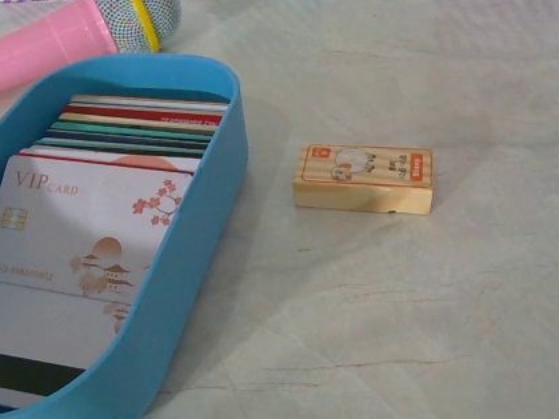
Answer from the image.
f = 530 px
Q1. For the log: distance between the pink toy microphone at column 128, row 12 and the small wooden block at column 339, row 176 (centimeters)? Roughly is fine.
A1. I get 18 cm.

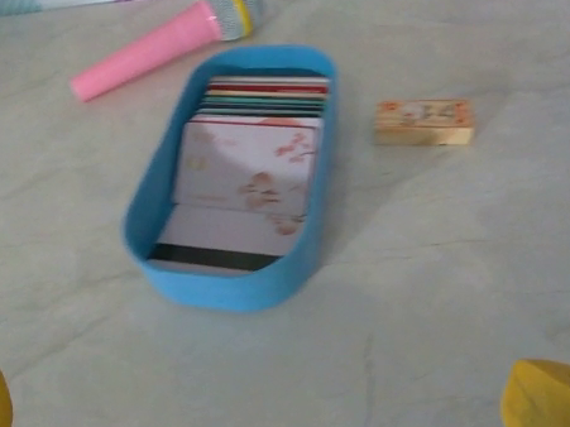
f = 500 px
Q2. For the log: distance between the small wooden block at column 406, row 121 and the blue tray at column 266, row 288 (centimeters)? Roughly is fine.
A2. I get 16 cm.

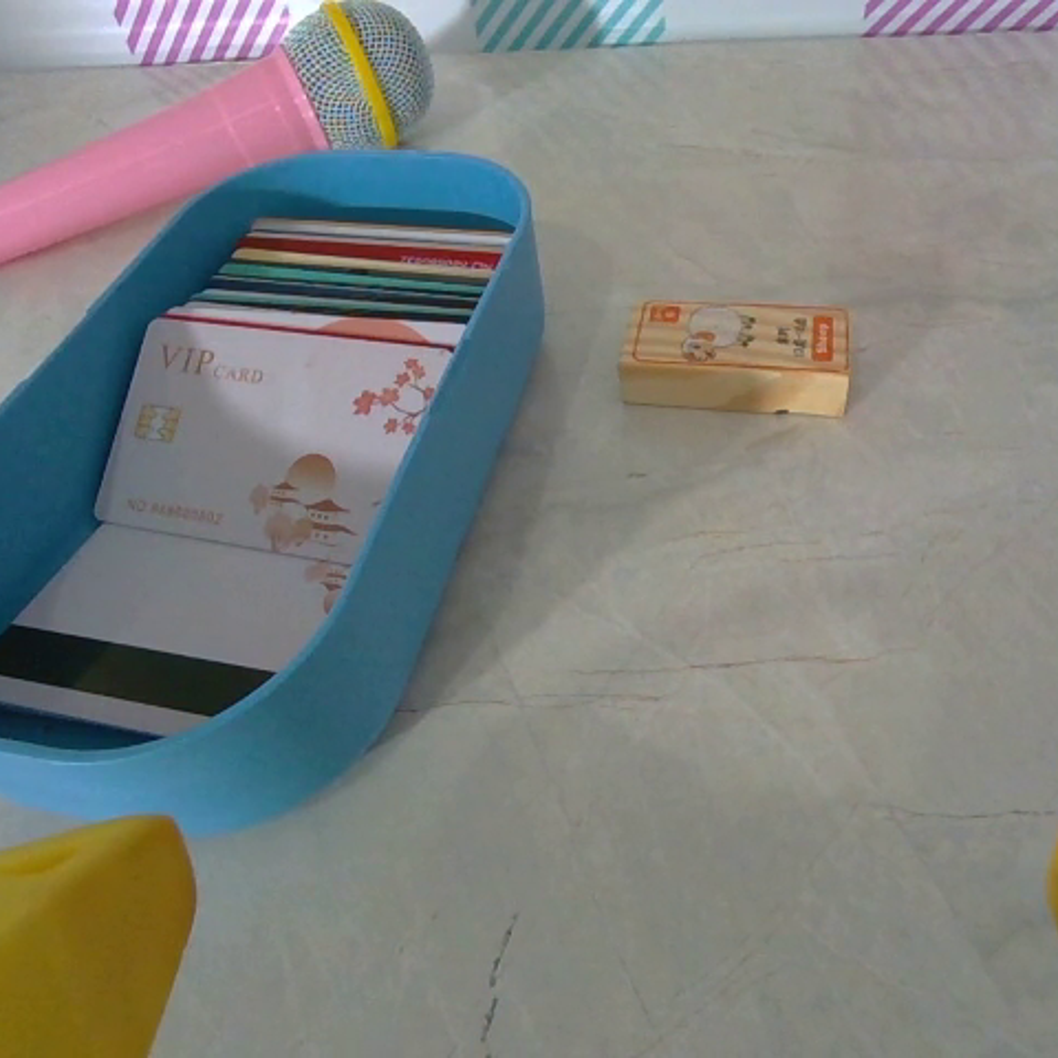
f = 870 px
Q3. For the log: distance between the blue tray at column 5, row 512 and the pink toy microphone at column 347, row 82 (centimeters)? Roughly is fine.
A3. I get 20 cm.

